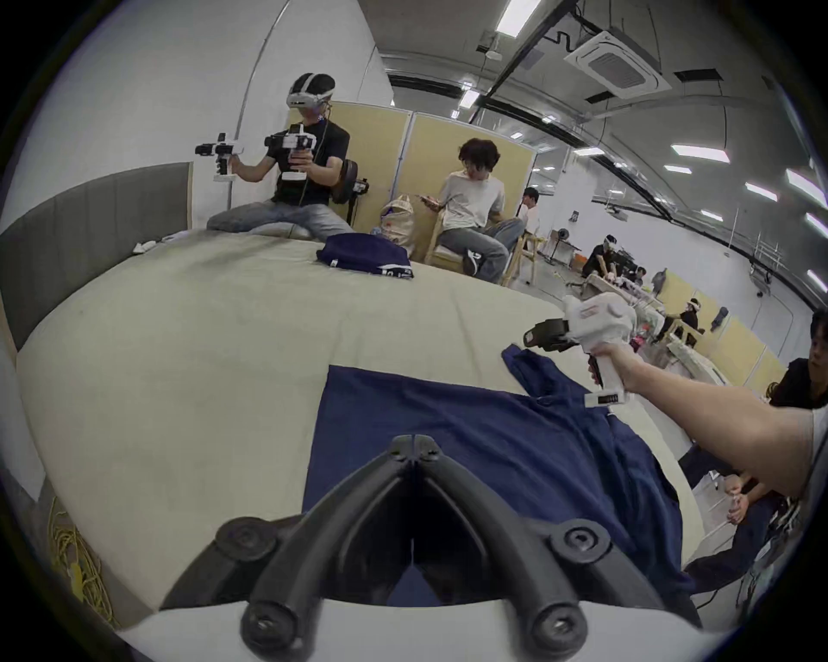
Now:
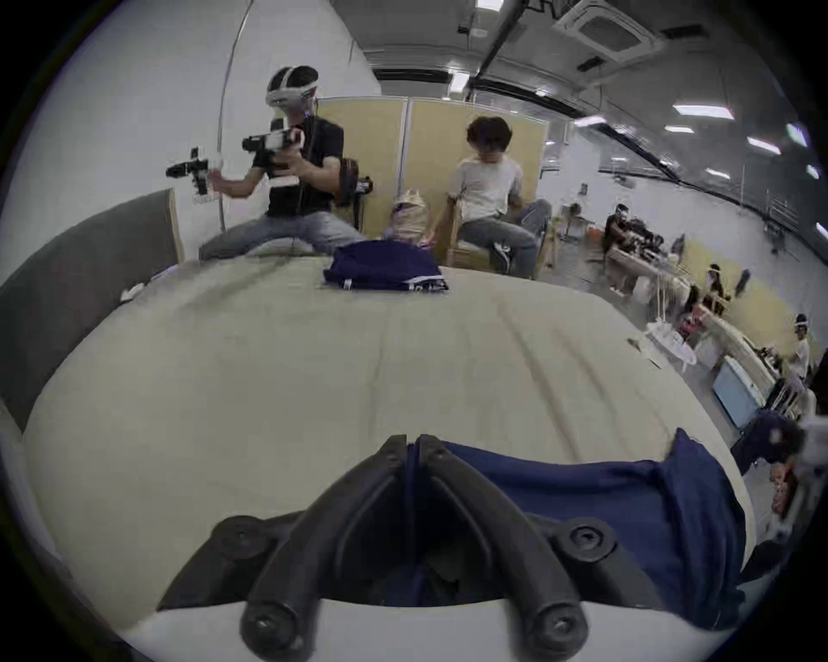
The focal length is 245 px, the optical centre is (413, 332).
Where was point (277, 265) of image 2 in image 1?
[276, 242]
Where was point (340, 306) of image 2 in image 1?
[324, 277]
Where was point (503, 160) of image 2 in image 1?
[488, 179]
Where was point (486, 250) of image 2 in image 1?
[460, 255]
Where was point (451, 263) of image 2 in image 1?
[427, 263]
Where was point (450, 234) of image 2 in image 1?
[430, 238]
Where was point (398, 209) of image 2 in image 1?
[388, 211]
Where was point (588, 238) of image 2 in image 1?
[573, 263]
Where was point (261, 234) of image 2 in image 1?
[264, 216]
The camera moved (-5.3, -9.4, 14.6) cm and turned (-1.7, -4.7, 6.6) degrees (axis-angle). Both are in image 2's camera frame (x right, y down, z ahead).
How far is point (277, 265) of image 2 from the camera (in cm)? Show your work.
In image 1: (276, 242)
Lens distortion: too large to triangulate
Estimated depth ≈ 77.2 cm
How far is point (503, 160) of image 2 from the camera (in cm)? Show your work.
In image 1: (488, 179)
Lens distortion: too large to triangulate
Estimated depth ≈ 120.6 cm
